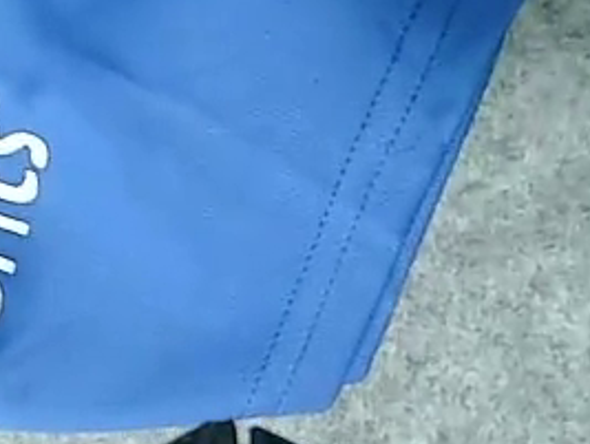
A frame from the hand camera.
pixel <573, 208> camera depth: 21 centimetres.
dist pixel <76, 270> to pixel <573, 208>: 11 centimetres.
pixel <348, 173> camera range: 20 centimetres.
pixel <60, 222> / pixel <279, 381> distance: 6 centimetres.
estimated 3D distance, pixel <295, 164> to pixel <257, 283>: 3 centimetres.
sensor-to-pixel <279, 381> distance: 21 centimetres.
